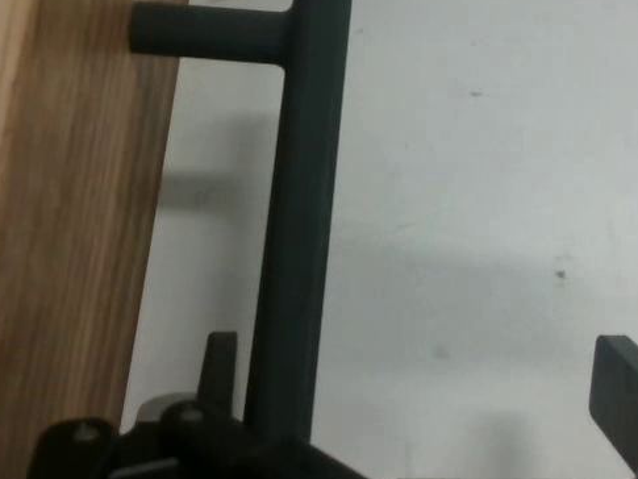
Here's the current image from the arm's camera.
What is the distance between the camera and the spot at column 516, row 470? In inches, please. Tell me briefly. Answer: The camera sees the spot at column 516, row 470 at a depth of 9.6 inches.
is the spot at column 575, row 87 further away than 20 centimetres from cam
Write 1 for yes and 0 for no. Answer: 1
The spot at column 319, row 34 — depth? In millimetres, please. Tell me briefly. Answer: The distance between the lens and the spot at column 319, row 34 is 180 millimetres.
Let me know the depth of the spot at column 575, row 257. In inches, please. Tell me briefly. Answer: The estimated depth of the spot at column 575, row 257 from the camera is 10.2 inches.
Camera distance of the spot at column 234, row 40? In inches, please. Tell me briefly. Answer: The spot at column 234, row 40 has a depth from the camera of 7.2 inches.
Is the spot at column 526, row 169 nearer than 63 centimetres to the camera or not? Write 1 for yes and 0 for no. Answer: 1
